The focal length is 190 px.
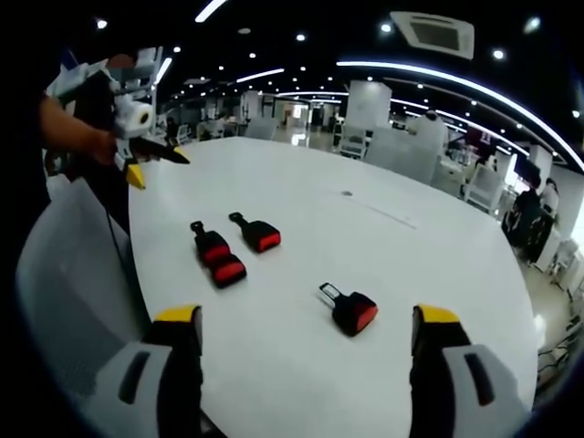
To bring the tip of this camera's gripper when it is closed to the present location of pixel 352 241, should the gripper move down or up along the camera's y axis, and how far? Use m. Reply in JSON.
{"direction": "up", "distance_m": 0.026}

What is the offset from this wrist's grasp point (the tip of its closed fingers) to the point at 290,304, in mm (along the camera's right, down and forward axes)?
(-15, 49, 126)

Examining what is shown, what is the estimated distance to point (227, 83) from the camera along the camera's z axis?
5.088 meters

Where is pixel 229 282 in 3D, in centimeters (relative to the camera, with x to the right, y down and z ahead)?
(-10.0, 8.5, 26.0)

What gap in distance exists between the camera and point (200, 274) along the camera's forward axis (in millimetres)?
277

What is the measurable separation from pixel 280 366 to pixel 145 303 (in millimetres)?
217

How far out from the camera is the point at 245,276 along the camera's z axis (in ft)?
0.938

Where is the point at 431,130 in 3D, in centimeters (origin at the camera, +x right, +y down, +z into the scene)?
(172.5, -121.6, 185.3)

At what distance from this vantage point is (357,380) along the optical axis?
0.518 ft

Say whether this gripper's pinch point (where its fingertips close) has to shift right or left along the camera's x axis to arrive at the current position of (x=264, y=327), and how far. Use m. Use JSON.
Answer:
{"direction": "left", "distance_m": 0.047}

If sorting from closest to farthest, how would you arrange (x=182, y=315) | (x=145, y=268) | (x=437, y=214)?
(x=182, y=315) < (x=145, y=268) < (x=437, y=214)

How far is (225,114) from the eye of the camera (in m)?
5.534

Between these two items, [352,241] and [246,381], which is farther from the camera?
[352,241]

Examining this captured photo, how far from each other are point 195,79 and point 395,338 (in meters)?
7.484

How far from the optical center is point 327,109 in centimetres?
564.5

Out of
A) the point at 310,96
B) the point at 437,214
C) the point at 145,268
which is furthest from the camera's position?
the point at 310,96

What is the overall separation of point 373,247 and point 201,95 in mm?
7303

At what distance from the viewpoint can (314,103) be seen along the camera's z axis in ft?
18.805

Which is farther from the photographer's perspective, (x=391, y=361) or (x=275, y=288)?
(x=275, y=288)

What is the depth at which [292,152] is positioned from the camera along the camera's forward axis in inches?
44.50

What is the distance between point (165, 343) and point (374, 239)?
41.5 cm

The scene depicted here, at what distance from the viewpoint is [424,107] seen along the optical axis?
4.338 m

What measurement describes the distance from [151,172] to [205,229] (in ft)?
2.250

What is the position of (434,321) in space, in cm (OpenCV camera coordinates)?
(7.3, 5.2, 7.4)

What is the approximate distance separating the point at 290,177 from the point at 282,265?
1.523ft

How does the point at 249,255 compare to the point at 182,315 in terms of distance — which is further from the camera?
the point at 249,255

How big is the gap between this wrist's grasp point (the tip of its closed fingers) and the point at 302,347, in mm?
111
